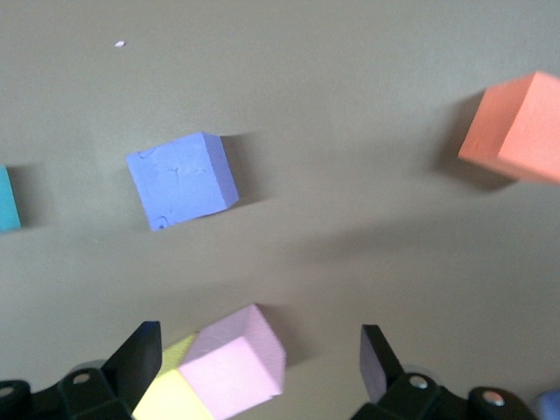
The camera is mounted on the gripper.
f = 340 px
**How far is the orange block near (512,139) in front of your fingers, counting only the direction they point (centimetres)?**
approx. 8.0 centimeters

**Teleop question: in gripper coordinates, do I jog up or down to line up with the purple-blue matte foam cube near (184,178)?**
up

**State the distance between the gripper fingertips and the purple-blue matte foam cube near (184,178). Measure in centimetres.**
approx. 13.8 centimeters

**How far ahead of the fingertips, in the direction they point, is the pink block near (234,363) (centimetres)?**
approx. 10.3 centimeters

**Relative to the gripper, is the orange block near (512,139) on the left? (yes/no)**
no

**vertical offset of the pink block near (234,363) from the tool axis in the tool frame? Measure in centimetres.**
down: 6.8 centimeters

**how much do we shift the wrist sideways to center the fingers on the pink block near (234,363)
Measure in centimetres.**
left: 2.9 centimeters

